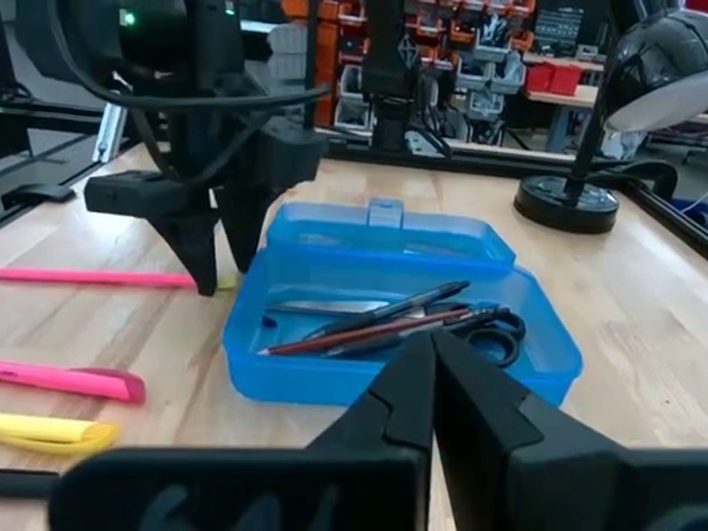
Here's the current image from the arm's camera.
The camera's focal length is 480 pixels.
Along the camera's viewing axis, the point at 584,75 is 2.322 meters out.
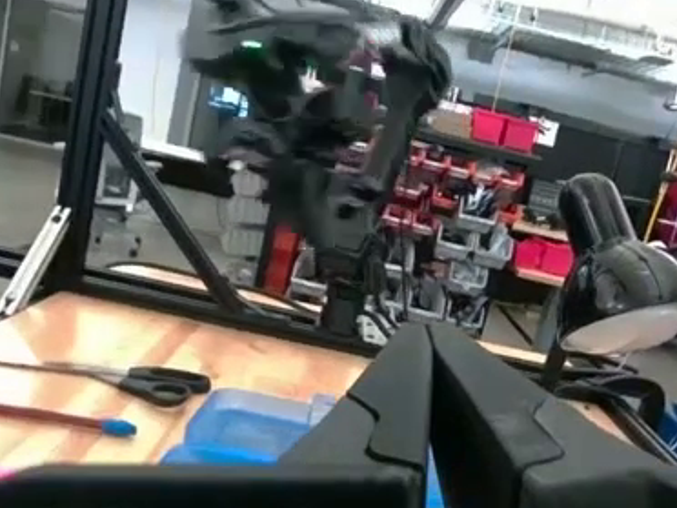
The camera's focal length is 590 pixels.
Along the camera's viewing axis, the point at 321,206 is 0.526 meters out.
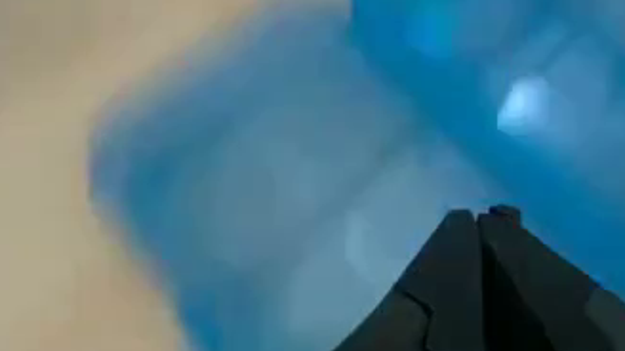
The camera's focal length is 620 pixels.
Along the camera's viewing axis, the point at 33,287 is 0.269 meters out.
